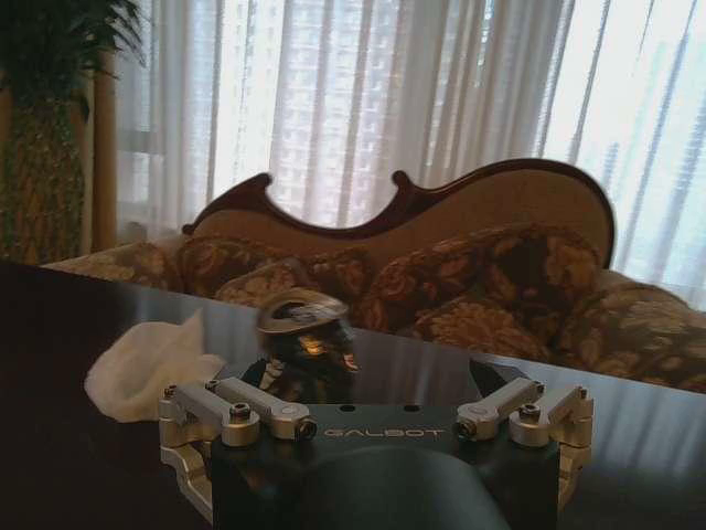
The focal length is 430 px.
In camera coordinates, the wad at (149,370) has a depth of 29 cm.
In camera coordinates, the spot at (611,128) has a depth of 205 cm.
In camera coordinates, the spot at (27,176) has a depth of 179 cm.
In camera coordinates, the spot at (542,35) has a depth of 204 cm.
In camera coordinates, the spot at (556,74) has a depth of 205 cm.
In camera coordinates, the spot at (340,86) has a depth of 222 cm.
